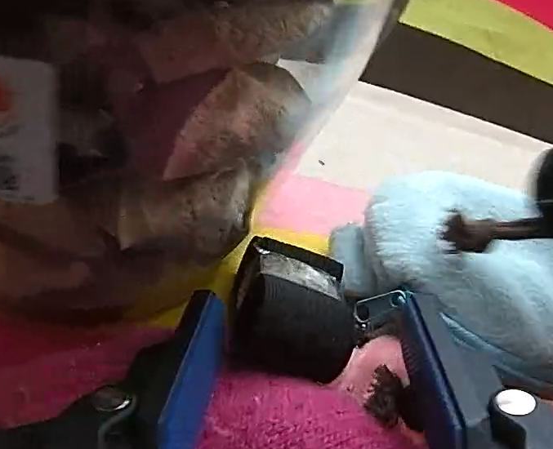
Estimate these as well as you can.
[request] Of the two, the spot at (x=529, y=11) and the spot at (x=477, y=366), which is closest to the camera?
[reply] spot at (x=477, y=366)
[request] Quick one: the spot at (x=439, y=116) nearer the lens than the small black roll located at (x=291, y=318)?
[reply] No
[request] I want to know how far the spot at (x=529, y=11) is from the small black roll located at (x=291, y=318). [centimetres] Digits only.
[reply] 26.2
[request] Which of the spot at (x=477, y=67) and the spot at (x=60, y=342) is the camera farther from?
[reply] spot at (x=477, y=67)
